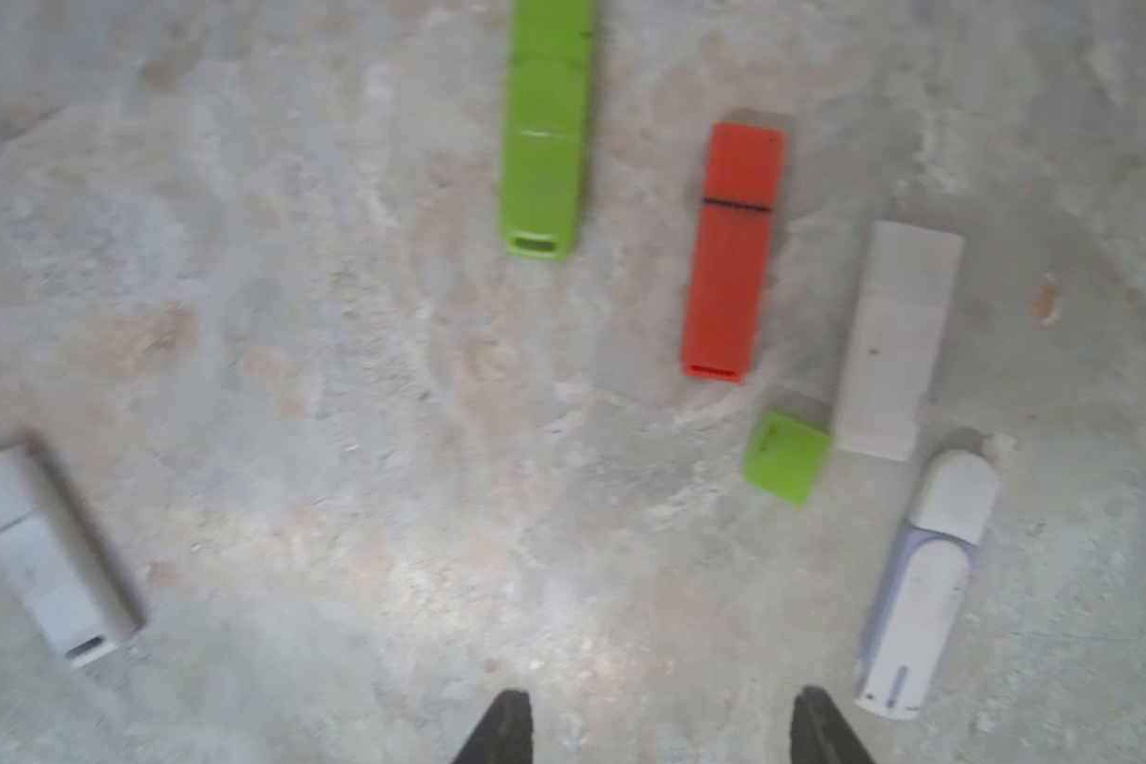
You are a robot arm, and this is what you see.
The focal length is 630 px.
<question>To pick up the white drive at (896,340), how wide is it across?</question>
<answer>2 cm</answer>
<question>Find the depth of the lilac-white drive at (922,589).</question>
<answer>16 cm</answer>
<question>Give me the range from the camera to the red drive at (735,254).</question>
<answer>15 cm</answer>
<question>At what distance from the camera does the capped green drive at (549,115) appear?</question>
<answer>15 cm</answer>
